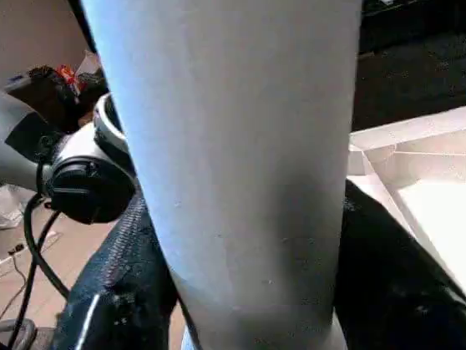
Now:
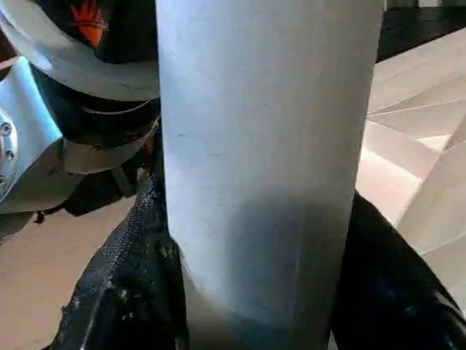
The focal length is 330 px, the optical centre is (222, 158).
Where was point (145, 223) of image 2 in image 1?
on the gripper
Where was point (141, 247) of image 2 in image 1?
on the gripper
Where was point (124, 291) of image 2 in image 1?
on the gripper
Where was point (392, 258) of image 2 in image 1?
on the gripper
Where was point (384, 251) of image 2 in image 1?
on the gripper
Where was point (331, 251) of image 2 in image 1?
on the gripper
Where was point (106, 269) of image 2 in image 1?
on the gripper
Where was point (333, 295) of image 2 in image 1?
on the gripper
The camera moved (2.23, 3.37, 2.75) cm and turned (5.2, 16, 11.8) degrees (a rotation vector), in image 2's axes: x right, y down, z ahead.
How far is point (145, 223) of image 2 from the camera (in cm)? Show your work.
Match in image 1: it moves with the camera, so can't triangulate
Estimated depth ≈ 8.0 cm
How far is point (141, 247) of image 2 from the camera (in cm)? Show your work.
Match in image 1: it moves with the camera, so can't triangulate
Estimated depth ≈ 7.4 cm
